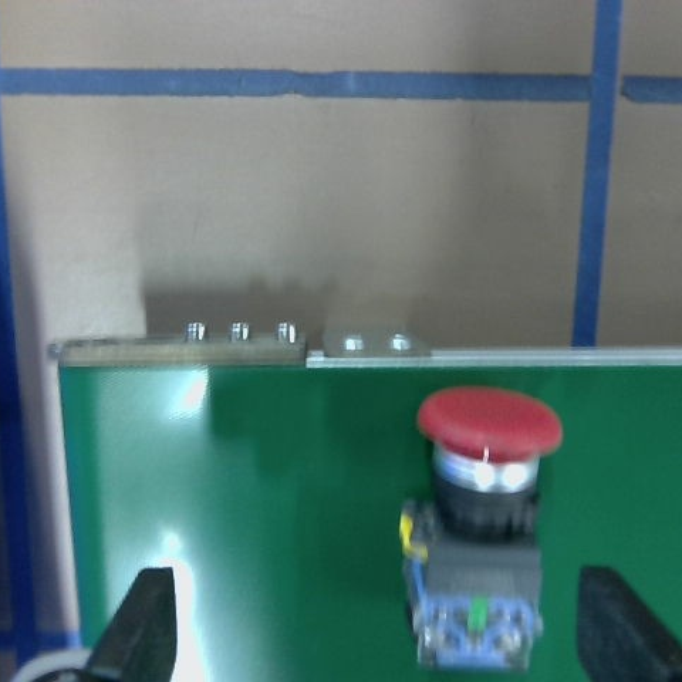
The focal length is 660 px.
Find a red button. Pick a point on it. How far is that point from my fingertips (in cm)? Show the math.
Where the fingertips would meet: pixel (383, 580), depth ≈ 16.0 cm
Red button: pixel (478, 422), depth ≈ 19.9 cm
Forward = object depth − fingertip depth = 19.9 − 16.0 = 3.9 cm
Right of the fingertips ≈ 3.2 cm
Down from the fingertips ≈ -3.4 cm
Distance = √(forward² + right² + down²) = √(3.9² + 3.2² + (-3.4)²) = 6.1 cm
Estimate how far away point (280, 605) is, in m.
0.22
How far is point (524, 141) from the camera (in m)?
0.26
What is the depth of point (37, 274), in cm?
26.8
